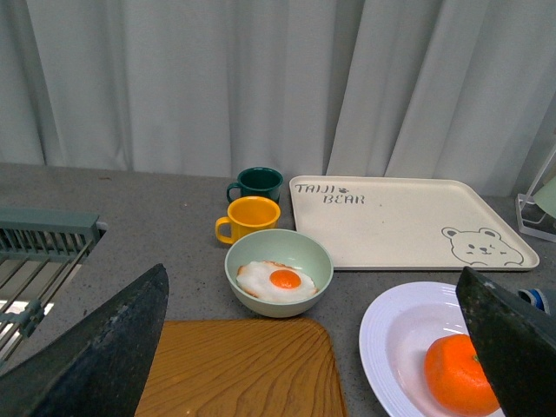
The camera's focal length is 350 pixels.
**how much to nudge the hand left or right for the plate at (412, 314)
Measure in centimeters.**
15.4 centimeters right.

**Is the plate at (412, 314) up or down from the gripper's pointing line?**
Down.

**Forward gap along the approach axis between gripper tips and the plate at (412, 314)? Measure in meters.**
0.222 meters.

